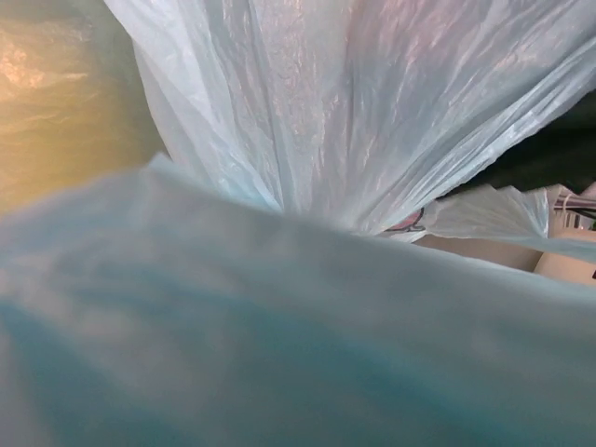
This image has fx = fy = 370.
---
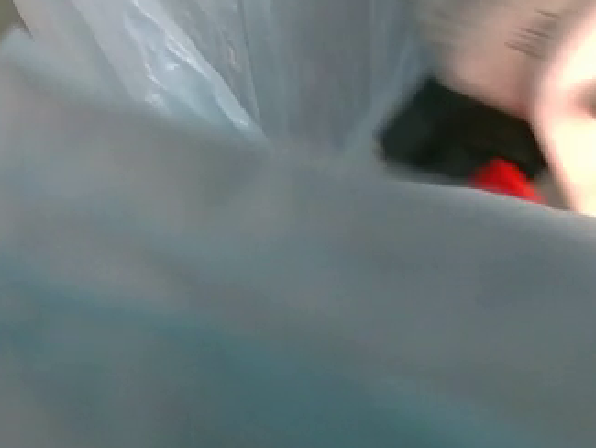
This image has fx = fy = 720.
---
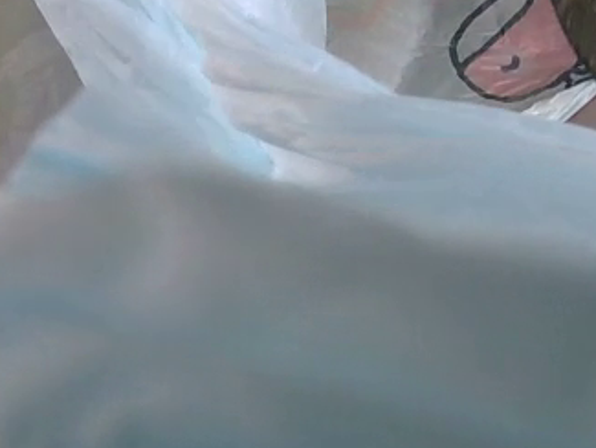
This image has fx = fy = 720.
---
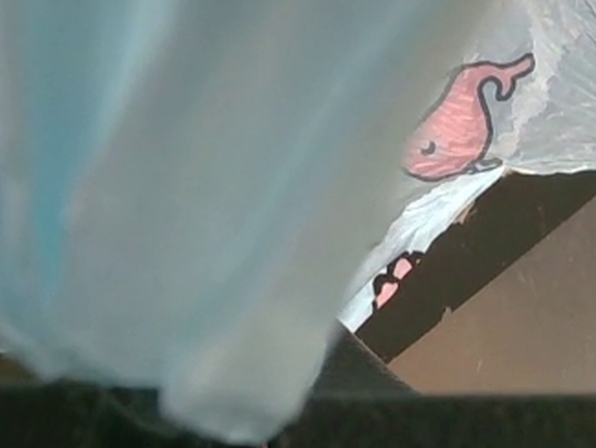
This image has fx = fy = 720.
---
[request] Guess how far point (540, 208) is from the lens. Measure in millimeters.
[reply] roughly 427 mm
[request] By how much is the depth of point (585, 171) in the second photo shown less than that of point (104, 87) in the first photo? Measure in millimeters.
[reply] 101 mm
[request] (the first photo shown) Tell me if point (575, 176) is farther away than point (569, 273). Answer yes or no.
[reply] no
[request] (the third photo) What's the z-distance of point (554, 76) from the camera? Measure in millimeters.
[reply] roughly 226 mm
